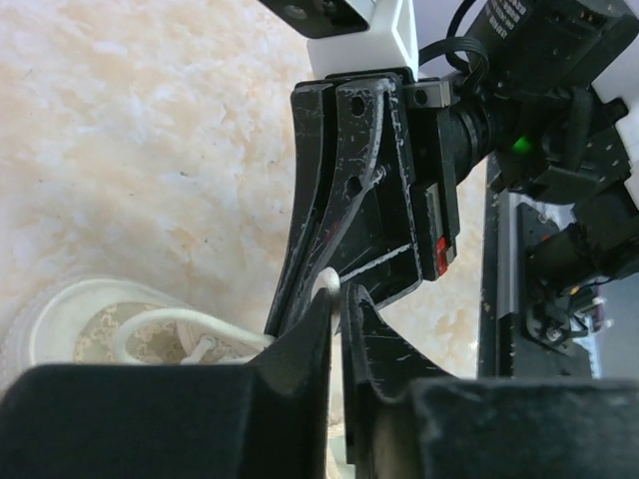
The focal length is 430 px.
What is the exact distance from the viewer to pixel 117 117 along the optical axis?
1.122ft

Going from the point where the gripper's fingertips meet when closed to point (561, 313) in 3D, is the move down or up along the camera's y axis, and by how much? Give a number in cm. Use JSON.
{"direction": "down", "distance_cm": 6.2}

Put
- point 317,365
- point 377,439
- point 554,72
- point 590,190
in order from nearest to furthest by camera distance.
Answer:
point 377,439, point 317,365, point 554,72, point 590,190

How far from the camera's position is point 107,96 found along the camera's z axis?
1.139 ft

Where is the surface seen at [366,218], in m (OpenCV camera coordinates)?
(0.022, -0.010, 0.201)

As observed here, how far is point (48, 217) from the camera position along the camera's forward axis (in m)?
0.281

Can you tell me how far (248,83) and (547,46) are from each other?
0.984 ft

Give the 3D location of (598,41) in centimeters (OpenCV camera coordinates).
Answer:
(13.7, -9.7, 20.3)

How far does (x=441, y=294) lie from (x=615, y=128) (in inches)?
8.35

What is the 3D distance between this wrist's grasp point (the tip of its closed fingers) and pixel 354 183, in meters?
0.056

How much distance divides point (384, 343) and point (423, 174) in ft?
0.421

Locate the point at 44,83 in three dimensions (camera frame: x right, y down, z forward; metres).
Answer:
(-0.203, -0.116, 0.327)

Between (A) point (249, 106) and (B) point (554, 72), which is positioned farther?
(A) point (249, 106)

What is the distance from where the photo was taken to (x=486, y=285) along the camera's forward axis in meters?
0.466

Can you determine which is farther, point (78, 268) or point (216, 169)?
point (216, 169)

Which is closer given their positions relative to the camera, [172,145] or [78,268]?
[78,268]

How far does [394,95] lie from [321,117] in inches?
1.34

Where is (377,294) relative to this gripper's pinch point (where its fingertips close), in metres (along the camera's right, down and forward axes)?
(0.021, 0.008, 0.061)

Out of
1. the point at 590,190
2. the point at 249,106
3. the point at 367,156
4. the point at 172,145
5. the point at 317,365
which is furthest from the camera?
the point at 249,106

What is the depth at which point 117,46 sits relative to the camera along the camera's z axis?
0.377 meters

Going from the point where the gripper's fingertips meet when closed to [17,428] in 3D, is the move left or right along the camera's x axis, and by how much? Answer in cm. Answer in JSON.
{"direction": "left", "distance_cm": 3.0}

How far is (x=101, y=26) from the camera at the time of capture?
0.380 metres

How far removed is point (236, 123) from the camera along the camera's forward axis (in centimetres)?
39.7

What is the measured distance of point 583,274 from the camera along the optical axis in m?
0.440

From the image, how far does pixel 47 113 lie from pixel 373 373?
1.100 ft

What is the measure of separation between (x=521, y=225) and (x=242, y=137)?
352 mm

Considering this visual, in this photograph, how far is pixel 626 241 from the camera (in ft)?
1.235
